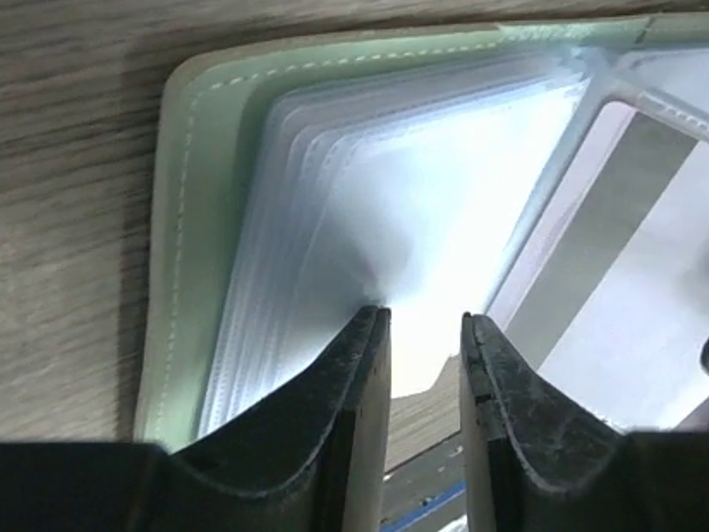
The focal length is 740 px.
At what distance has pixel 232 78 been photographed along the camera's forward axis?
9.9cm

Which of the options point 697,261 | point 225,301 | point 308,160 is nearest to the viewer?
point 308,160

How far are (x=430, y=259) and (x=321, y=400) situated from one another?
0.197ft

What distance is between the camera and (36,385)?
129mm

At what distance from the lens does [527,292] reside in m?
0.181

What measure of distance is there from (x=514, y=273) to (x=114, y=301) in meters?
0.091

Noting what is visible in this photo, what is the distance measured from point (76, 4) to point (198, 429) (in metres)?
0.099

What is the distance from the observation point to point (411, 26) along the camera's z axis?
114 millimetres

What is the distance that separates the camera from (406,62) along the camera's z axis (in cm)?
11.6

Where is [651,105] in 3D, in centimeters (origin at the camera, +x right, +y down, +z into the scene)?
(6.0, -3.2, 14.2)

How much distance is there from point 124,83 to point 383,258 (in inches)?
2.34

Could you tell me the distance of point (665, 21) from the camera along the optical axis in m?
0.148

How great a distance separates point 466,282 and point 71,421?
8.3cm

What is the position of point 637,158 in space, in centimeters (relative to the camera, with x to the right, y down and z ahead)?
(5.9, -2.2, 14.8)

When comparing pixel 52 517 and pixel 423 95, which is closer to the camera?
pixel 52 517

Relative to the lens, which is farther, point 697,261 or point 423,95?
point 697,261

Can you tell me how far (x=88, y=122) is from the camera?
0.315 ft

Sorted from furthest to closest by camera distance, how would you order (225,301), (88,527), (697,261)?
(697,261) > (225,301) > (88,527)

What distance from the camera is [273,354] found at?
14.4 cm

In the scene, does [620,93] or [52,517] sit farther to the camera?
[620,93]

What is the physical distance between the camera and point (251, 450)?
0.259 feet

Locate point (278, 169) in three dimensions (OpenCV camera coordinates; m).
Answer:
(-0.011, -0.014, 0.108)

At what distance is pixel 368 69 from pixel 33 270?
0.056 metres
